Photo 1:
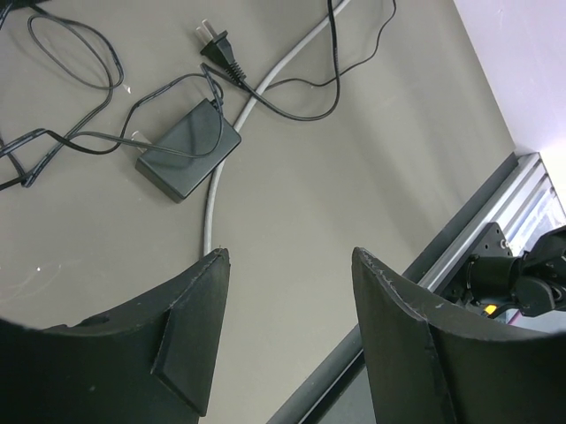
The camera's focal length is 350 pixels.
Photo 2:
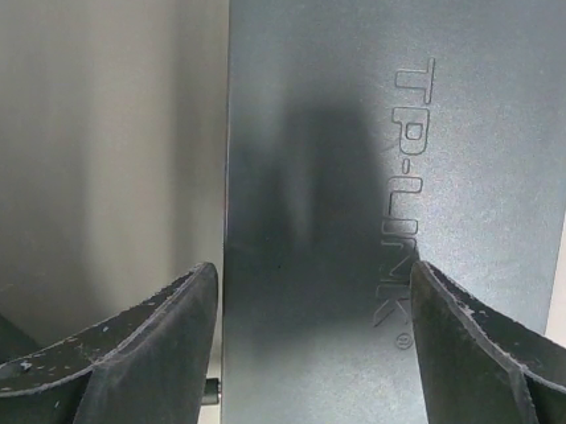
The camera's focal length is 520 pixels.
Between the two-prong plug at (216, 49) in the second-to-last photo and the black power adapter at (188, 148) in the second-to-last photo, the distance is 4.0 inches.
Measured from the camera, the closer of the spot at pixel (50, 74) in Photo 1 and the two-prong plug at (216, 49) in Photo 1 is the spot at pixel (50, 74) in Photo 1.
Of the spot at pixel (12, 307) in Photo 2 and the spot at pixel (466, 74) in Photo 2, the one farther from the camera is the spot at pixel (12, 307) in Photo 2.
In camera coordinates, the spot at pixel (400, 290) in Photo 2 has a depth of 6.0 inches.
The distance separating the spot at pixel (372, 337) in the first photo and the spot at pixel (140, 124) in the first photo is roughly 9.7 inches.
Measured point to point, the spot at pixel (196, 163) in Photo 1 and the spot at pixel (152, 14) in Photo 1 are 5.6 inches apart.
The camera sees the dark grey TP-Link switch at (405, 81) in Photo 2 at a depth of 5.4 inches.
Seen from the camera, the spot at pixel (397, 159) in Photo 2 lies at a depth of 5.6 inches.
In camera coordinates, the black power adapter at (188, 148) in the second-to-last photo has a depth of 10.2 inches.
